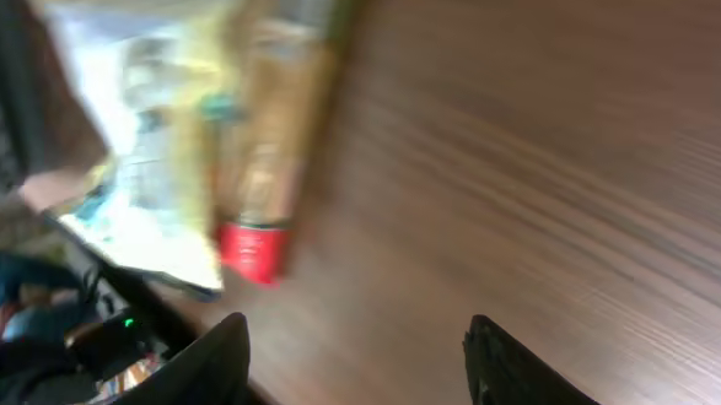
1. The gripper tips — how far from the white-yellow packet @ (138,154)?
Approximately 20.9 cm.
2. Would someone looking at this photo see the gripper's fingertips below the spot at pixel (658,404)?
No.
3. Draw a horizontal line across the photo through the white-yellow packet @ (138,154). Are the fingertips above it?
No.
